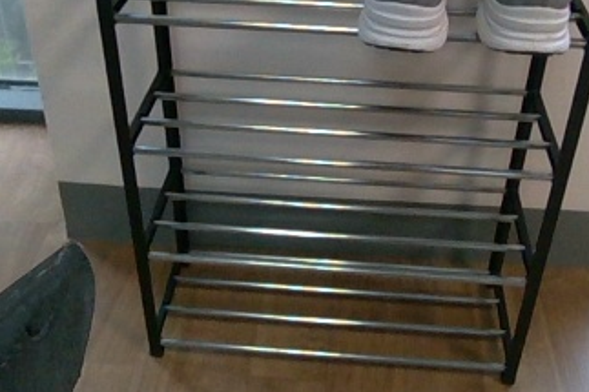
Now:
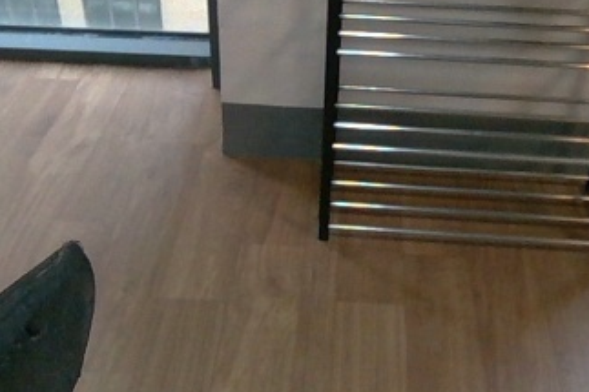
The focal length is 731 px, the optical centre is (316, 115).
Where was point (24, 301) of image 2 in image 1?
on the gripper
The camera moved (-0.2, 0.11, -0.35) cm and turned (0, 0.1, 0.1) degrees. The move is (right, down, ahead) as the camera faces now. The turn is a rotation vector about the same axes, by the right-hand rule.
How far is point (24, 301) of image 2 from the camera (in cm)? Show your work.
In image 1: it moves with the camera, so can't triangulate
Depth ~ 8.4 cm
